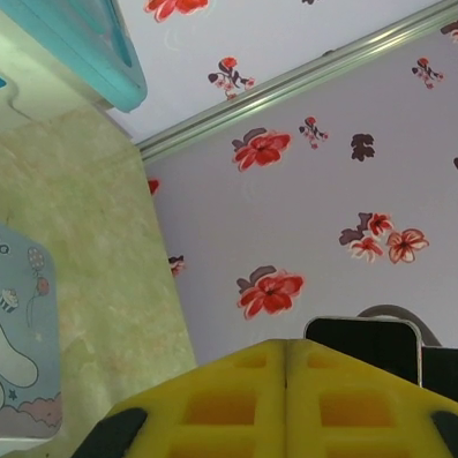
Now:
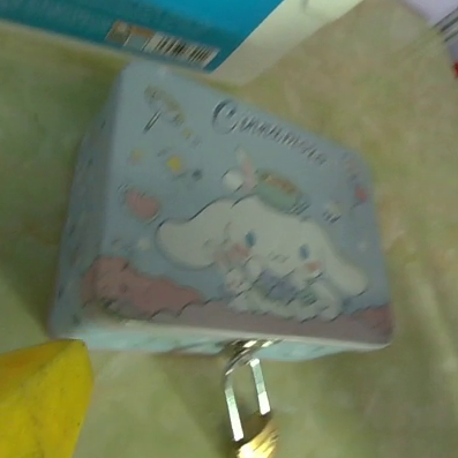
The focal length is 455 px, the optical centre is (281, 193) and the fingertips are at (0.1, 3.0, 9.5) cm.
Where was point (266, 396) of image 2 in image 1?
out of view
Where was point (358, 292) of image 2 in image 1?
[27, 384]
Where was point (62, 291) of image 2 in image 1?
out of view
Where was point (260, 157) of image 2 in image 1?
out of view
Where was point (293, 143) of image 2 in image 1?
out of view
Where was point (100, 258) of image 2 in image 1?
out of view
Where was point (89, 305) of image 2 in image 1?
out of view
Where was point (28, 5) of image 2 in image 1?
out of view
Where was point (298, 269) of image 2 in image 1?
out of view
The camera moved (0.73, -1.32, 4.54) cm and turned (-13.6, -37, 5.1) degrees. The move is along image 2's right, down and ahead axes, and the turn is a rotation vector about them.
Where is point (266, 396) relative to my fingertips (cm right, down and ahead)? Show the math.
In image 1: out of view, so can't triangulate
Depth ≈ 24.9 cm
Right of the camera = (x − centre x) × depth / focal length = (266 − 281) × 24.9 / 455 = -0.8 cm
Down from the camera = (y − centre y) × depth / focal length = (396 − 193) × 24.9 / 455 = 11.1 cm
From the fingertips = (right, down, depth) − fingertips = (-0.8, 11.1, 24.9) − (0.1, 3.0, 9.5) = (-0.9, 8.1, 15.4) cm
Would the fingertips close on that exact spot? no
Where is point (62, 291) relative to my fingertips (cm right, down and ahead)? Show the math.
In image 1: out of view, so can't triangulate
Depth ≈ 20.4 cm
Right of the camera = (x − centre x) × depth / focal length = (62 − 281) × 20.4 / 455 = -9.8 cm
Down from the camera = (y − centre y) × depth / focal length = (291 − 193) × 20.4 / 455 = 4.4 cm
From the fingertips = (right, down, depth) − fingertips = (-9.8, 4.4, 20.4) − (0.1, 3.0, 9.5) = (-9.9, 1.4, 10.9) cm
Would the fingertips close on that exact spot? no
